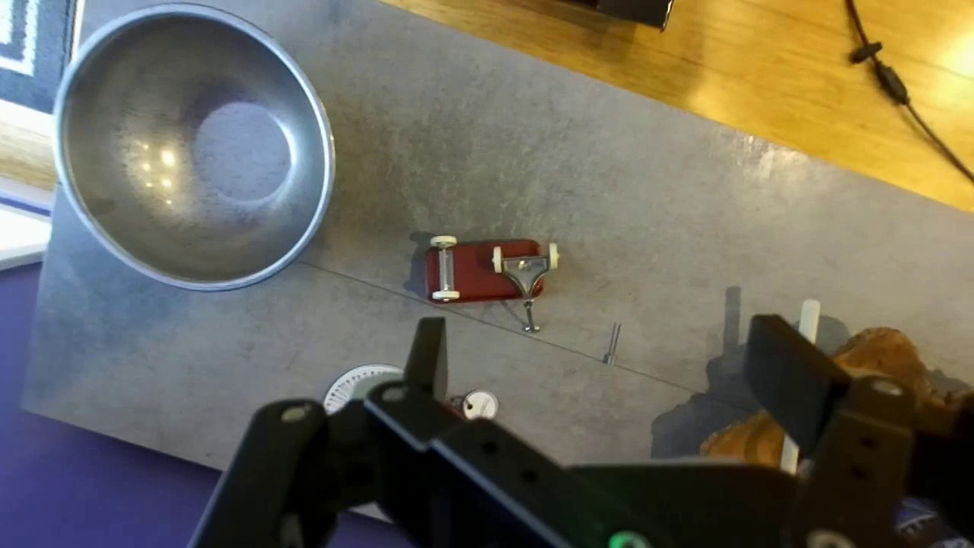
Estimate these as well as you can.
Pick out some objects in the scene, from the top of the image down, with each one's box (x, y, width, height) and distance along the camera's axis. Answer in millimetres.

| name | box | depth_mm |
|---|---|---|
| black cable | [845, 0, 129, 183] | 1008 |
| silver metal bowl | [55, 5, 279, 286] | 468 |
| red toy skateboard | [425, 236, 134, 97] | 451 |

